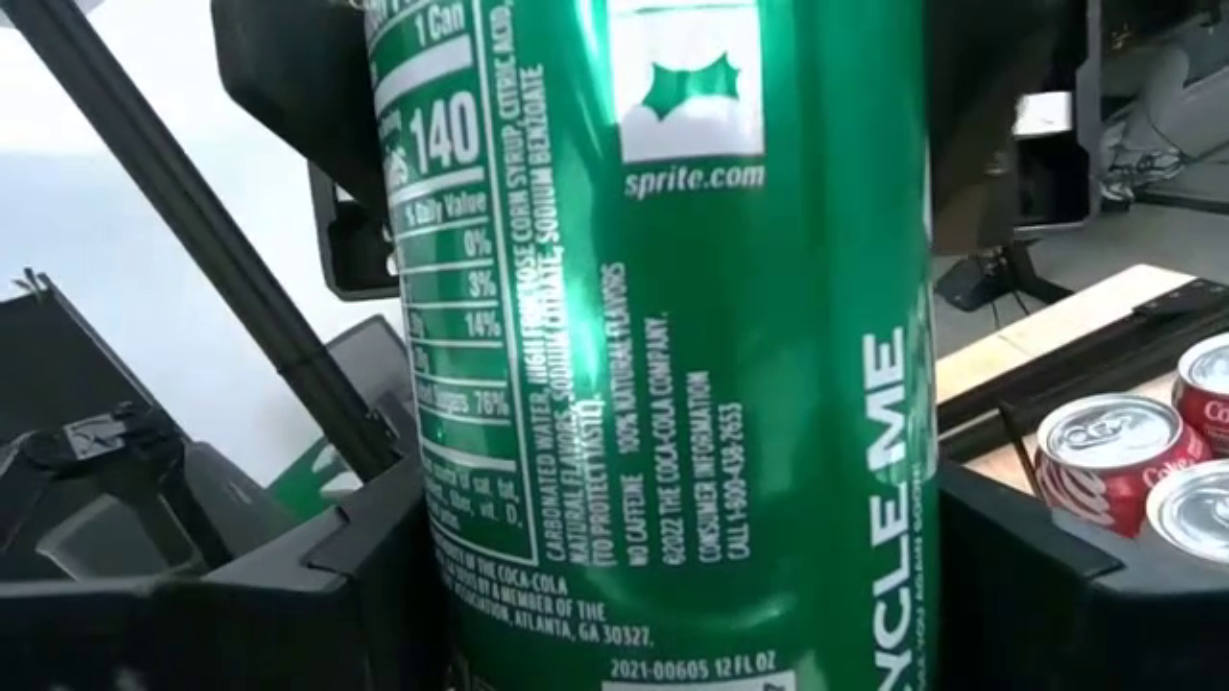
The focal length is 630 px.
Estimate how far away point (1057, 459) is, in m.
0.289
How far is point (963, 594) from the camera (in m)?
0.077
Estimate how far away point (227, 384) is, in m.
2.766
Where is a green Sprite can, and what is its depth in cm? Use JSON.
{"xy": [655, 152], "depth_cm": 5.4}
